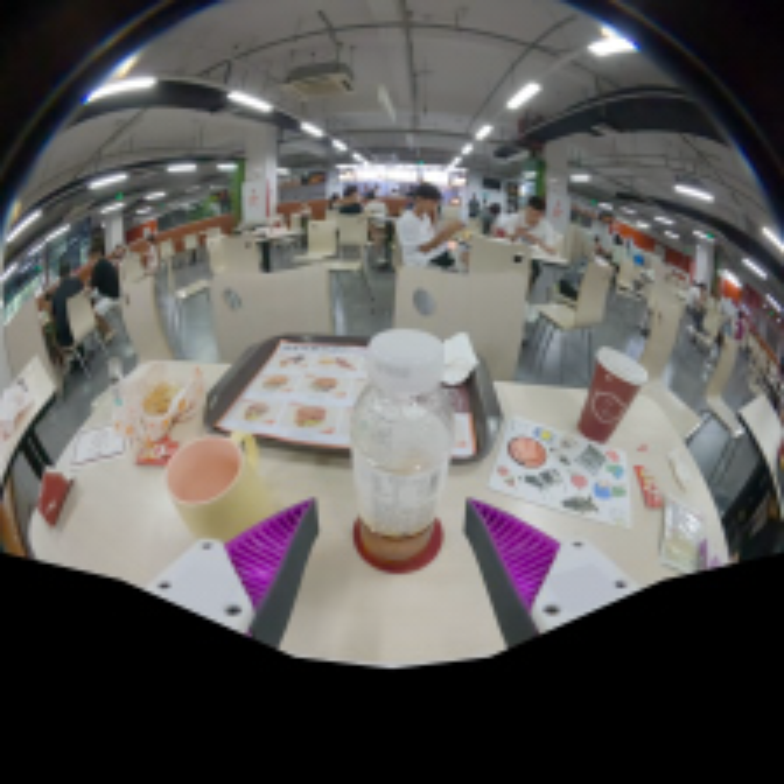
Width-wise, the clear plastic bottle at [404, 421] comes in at 0.05 meters.
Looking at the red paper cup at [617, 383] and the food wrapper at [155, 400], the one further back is the food wrapper.
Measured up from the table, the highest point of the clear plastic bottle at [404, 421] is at 0.21 meters.
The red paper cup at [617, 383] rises 0.12 meters from the table.
